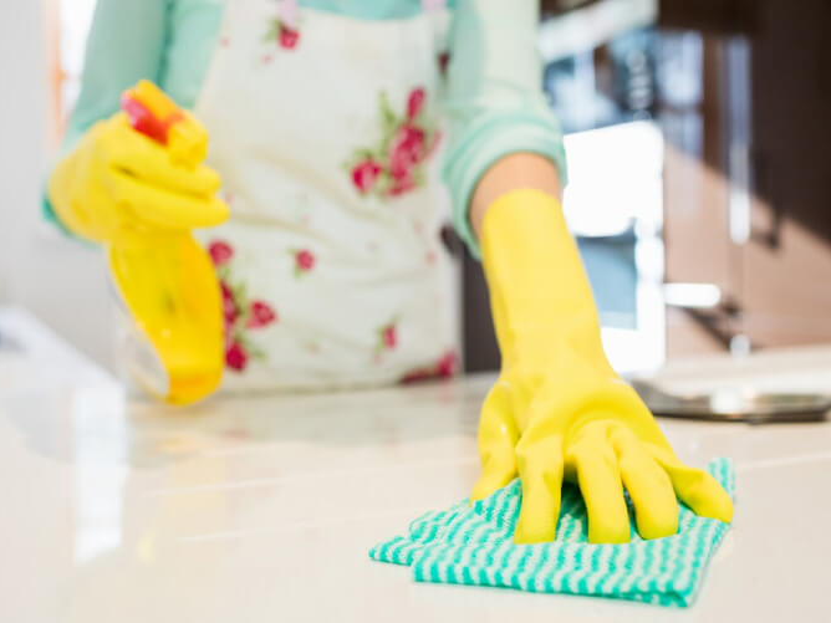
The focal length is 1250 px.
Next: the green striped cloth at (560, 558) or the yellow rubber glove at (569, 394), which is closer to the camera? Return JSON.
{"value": "green striped cloth"}
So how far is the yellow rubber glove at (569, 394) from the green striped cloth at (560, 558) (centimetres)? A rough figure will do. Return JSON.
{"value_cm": 16}
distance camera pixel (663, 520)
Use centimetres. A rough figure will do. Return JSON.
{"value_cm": 79}
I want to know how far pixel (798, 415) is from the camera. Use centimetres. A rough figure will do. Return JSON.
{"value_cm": 118}
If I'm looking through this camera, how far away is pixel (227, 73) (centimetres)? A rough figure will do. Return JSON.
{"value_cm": 133}
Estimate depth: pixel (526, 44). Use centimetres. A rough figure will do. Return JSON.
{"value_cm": 124}
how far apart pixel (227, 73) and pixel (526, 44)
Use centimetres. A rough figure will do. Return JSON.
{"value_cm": 32}
